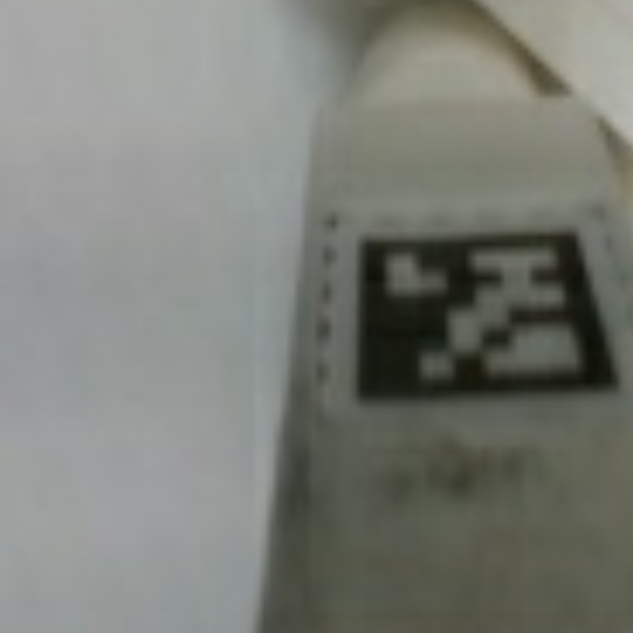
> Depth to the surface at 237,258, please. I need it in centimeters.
15.6cm.
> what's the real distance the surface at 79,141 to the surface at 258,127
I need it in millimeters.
25mm.
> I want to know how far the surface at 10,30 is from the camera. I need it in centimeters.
15.4cm.
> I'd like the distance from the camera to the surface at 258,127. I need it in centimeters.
15.3cm.
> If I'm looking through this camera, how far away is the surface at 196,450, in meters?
0.161m.
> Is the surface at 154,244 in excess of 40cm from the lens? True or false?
False.
